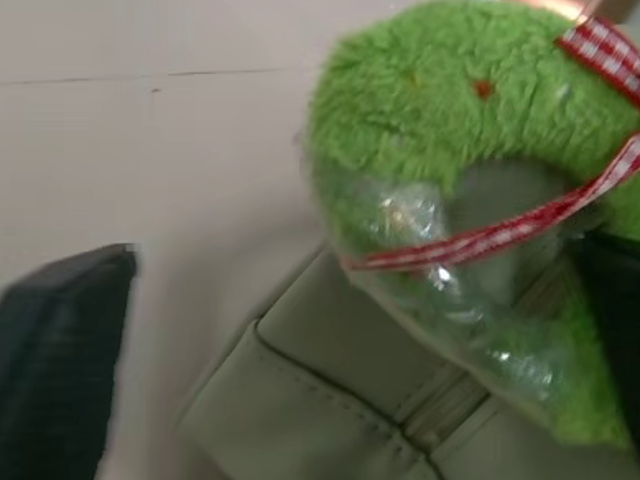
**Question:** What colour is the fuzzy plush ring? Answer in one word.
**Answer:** Green

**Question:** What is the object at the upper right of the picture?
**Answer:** It is a fuzzy green ring-shaped plush, partly covered in clear plastic.

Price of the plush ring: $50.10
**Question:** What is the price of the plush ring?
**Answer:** The plush ring costs $50.10.

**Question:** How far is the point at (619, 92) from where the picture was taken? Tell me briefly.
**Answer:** Around 10.1 cm.

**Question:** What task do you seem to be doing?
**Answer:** I seem to be picking up or placing a plush ring at a bag or pouch.

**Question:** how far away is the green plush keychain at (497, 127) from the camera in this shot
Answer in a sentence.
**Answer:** I'd say 10.2 cm.

